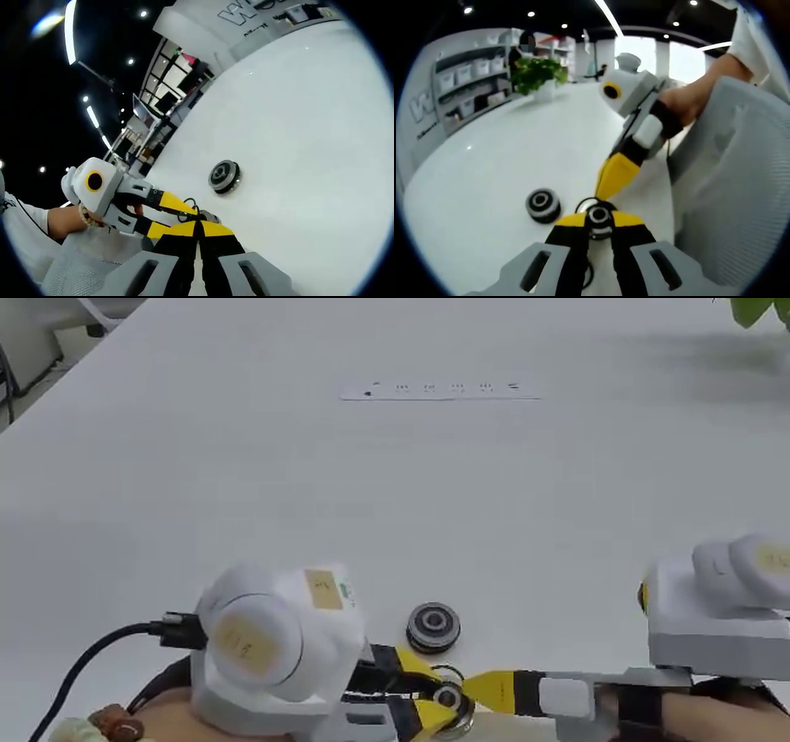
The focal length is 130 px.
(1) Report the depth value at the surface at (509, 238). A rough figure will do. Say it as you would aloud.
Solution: One hundred six millimetres.
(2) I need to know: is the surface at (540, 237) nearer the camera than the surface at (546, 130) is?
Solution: Yes.
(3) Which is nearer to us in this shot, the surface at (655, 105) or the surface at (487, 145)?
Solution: The surface at (655, 105).
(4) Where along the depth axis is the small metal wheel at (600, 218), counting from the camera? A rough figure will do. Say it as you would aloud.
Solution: One hundred nineteen millimetres.
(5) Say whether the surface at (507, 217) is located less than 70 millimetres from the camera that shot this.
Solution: No.
